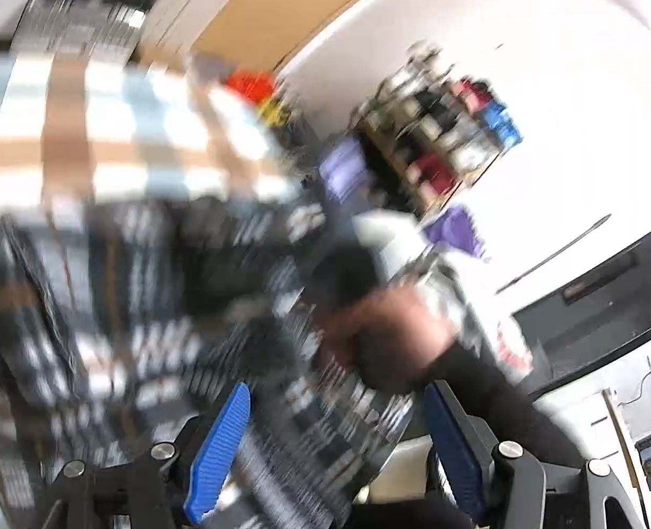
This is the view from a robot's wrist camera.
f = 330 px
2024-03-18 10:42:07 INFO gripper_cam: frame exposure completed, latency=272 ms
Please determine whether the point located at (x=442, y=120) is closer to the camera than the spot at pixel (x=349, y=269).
no
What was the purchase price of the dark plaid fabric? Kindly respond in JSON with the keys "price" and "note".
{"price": null, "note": "The purchase price cannot be determined from the photograph."}
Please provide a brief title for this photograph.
Gripper Beside Plaid Fabric
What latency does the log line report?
The log line reports a latency of 272 ms.
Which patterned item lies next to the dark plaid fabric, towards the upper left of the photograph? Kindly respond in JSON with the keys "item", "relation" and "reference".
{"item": "light checked fabric in white, brown and pale blue", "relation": "next to", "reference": "dark plaid fabric"}
